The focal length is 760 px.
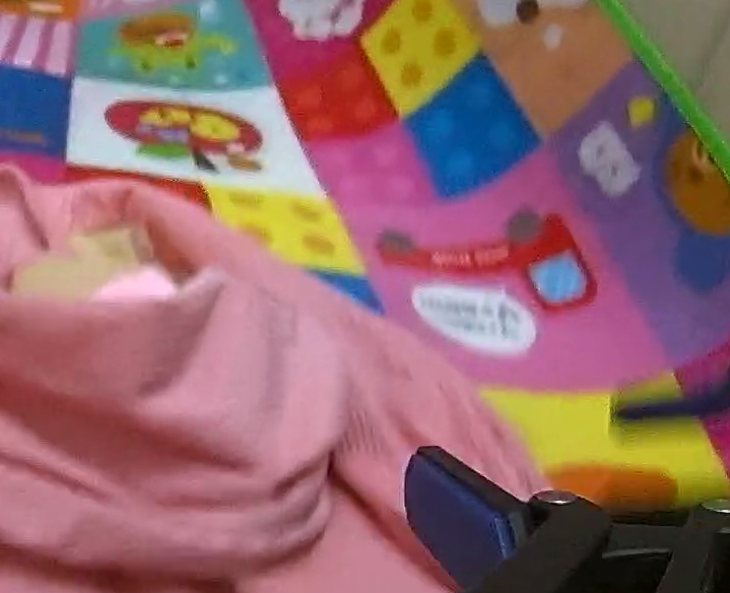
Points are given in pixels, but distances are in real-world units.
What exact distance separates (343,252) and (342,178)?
117mm

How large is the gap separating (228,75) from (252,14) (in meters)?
0.095

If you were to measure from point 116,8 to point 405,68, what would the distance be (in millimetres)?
380

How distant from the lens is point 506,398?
421mm

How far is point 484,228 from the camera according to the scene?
566mm

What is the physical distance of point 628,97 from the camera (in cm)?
50.5

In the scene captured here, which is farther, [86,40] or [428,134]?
[86,40]

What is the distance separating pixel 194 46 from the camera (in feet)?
2.426

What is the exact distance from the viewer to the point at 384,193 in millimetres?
591

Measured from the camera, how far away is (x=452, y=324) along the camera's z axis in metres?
0.468

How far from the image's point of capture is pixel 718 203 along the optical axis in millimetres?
468

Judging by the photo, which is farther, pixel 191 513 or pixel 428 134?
pixel 428 134

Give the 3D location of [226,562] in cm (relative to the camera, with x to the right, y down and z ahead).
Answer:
(-4.0, 8.3, 22.3)

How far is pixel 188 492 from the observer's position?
22.5 cm

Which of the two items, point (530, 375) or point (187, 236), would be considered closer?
point (187, 236)

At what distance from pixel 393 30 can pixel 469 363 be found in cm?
34.6

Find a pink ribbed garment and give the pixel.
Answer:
[158,414]

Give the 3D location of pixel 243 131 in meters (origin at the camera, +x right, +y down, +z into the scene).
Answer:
(-0.100, -0.138, 0.621)
